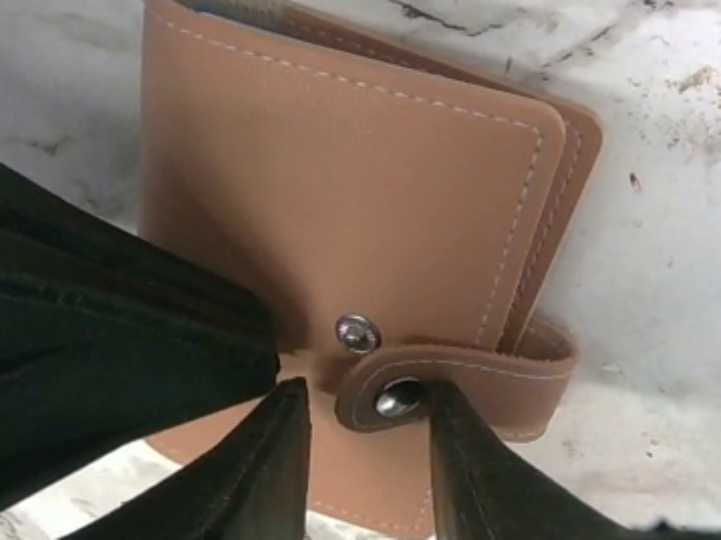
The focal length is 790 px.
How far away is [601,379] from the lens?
0.153 m

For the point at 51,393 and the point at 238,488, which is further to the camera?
the point at 51,393

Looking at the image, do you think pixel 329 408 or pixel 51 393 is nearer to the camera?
pixel 51 393

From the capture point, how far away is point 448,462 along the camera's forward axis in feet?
0.339

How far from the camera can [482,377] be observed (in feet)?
0.465

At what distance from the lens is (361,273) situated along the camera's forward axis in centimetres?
13.7

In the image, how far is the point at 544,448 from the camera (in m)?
0.167

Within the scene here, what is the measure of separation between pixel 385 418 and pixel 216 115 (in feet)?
0.207

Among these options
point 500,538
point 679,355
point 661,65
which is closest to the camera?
point 500,538

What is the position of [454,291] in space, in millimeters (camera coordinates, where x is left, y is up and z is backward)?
(-16, -4, -134)

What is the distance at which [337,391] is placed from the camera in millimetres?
152

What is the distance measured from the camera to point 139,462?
8.60 inches

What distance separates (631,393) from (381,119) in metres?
0.076

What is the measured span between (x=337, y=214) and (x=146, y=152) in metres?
0.038

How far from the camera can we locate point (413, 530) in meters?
0.169

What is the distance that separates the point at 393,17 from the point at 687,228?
0.201 feet

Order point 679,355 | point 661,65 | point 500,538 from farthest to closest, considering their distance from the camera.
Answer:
point 679,355, point 661,65, point 500,538

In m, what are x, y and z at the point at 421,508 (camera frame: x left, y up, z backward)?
(-0.013, -0.051, -0.166)

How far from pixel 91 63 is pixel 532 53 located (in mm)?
87

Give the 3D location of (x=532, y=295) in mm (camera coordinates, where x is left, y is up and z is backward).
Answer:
(-32, -5, -144)

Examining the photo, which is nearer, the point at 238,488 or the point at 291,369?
the point at 238,488

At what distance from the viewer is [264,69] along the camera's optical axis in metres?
0.122
